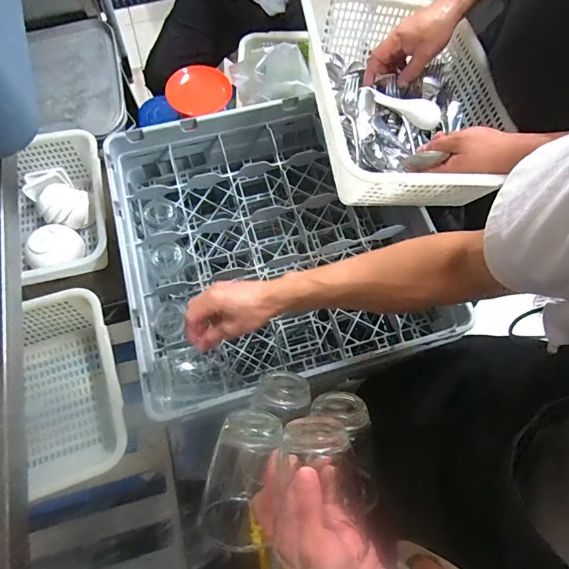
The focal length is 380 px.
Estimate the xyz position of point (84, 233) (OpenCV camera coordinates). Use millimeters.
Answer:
(-424, -108, 801)

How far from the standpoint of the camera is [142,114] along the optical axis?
45.49 inches

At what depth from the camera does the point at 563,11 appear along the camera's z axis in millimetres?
458

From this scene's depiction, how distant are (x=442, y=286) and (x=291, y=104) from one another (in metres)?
0.47

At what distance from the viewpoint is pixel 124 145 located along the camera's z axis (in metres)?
0.67

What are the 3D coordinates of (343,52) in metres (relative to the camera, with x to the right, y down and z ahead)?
(0.109, -0.427, 0.696)

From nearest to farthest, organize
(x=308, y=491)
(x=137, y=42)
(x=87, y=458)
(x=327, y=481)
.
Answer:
(x=308, y=491)
(x=327, y=481)
(x=87, y=458)
(x=137, y=42)

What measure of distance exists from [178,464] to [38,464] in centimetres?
26.3

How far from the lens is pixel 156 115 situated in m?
1.13

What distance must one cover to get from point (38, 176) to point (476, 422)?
91.9 cm

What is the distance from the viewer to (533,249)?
10.78 inches

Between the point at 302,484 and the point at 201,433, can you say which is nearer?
the point at 302,484

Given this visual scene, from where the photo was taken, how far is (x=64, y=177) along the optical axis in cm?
81.6

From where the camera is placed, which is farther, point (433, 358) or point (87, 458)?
point (87, 458)

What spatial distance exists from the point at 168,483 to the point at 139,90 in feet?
4.97

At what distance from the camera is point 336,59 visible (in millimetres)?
682

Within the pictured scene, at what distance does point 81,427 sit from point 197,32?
111.4cm

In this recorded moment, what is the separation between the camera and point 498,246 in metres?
0.31

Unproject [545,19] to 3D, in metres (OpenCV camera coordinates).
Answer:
(0.329, -0.333, 0.475)

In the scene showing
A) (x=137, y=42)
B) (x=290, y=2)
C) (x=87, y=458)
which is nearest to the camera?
(x=87, y=458)

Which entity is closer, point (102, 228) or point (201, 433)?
point (102, 228)

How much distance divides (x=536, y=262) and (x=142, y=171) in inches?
27.14

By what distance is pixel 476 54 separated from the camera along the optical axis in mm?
623
